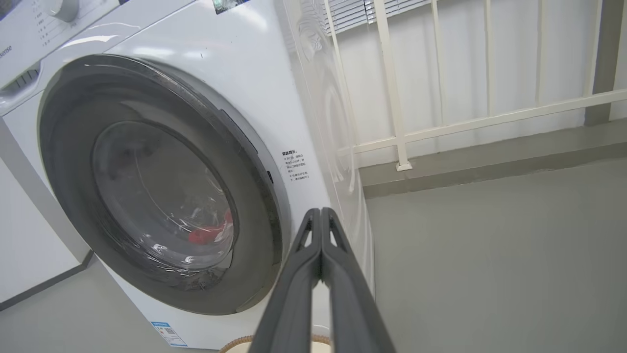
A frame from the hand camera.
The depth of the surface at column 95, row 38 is 332 millimeters.
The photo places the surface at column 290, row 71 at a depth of 300 millimeters.
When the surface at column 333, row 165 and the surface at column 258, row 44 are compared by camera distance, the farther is the surface at column 333, row 165.
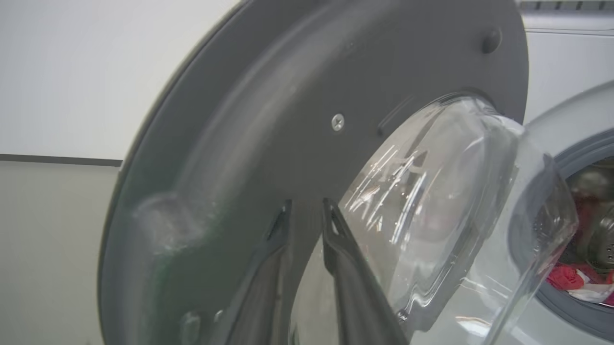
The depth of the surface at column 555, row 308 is 385 millimeters.
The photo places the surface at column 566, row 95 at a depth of 297 millimeters.
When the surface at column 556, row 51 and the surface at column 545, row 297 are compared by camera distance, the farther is the surface at column 545, row 297.
